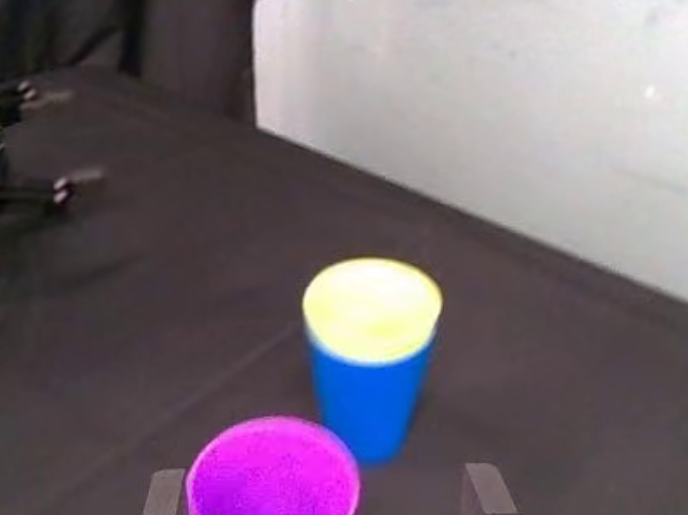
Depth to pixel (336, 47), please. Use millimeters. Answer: 960mm.
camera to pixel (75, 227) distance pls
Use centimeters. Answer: 54.8cm.
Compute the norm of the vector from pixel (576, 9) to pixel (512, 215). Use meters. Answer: 0.253m.
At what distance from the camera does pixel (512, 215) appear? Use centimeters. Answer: 87.0cm.
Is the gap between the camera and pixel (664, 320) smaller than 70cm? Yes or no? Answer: Yes.
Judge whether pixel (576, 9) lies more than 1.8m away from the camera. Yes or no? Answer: No.
